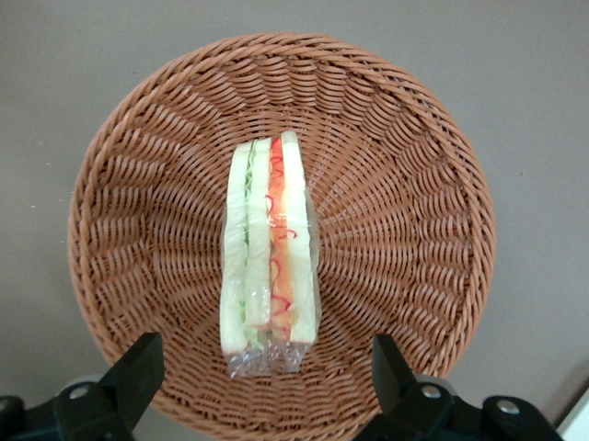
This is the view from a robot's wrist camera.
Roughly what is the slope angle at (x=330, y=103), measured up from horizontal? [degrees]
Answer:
62
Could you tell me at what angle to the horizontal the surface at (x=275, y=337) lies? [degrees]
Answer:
14
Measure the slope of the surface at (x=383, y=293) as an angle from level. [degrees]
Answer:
7
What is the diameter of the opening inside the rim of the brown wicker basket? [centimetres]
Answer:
27.1
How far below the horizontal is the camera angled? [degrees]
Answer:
82
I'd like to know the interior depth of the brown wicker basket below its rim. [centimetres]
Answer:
4.8
